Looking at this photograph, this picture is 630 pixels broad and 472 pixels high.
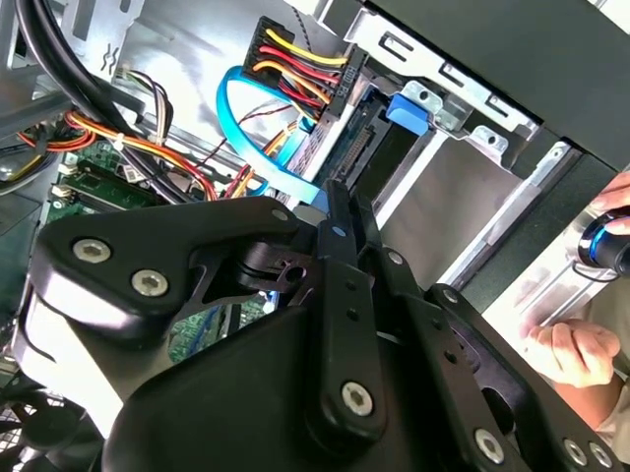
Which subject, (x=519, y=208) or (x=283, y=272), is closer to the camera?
(x=283, y=272)

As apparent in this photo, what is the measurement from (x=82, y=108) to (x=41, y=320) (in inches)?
6.57

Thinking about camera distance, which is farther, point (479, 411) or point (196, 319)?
point (196, 319)

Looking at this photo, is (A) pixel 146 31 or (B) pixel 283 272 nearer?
(B) pixel 283 272

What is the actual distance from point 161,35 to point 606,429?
2.130 feet

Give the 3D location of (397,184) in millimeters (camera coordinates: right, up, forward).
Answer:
(37, 22, 175)

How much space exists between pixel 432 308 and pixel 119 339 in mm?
72

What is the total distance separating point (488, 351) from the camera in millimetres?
101

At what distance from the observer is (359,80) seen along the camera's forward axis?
15.6cm

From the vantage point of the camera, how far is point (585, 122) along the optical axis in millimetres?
143

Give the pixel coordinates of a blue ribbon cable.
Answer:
(258, 147)

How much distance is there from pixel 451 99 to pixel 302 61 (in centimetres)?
6.0

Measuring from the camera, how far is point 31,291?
71 millimetres

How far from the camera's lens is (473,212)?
0.20 metres

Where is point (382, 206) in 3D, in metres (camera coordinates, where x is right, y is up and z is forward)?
(0.032, 0.013, 0.181)

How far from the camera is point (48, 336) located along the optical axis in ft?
0.24

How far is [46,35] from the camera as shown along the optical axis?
164 mm

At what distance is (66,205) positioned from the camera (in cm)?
32.0
